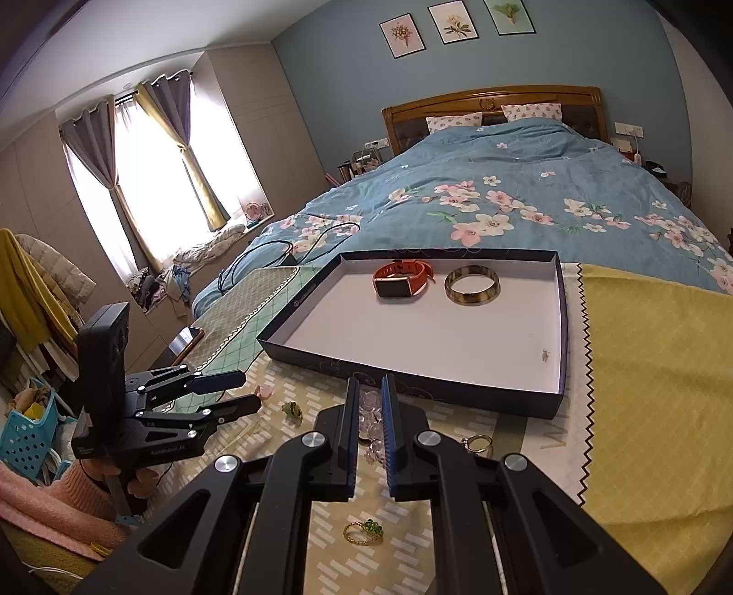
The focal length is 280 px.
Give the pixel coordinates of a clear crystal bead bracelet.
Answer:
(369, 414)

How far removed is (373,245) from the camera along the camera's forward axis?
23.71 inches

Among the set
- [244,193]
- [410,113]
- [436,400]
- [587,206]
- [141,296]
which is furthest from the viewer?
[244,193]

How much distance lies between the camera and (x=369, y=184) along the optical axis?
4.028 ft

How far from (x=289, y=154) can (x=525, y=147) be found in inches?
85.29

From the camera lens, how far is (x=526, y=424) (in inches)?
6.52

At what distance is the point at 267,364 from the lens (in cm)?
31.1

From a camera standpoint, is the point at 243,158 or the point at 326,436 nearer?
the point at 326,436

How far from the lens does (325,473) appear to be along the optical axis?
68 mm

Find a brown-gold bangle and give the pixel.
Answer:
(472, 285)

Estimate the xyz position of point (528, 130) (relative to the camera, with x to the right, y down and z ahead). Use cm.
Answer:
(100.1, -116.2, 125.1)

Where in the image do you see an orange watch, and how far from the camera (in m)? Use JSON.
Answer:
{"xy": [401, 280], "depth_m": 0.310}

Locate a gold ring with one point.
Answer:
(364, 533)

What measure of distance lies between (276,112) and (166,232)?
156.8 centimetres

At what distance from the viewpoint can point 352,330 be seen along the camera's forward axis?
31.0cm

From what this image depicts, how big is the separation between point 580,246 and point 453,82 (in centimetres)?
206.5

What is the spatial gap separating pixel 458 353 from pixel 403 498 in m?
0.184

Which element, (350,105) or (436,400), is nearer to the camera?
(436,400)

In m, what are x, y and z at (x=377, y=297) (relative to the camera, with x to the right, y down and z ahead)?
(0.012, -0.024, 0.342)

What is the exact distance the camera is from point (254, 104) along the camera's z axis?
75.91 inches

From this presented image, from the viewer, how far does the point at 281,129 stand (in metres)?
2.238

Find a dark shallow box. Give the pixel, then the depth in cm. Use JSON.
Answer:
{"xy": [412, 382], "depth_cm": 20.4}
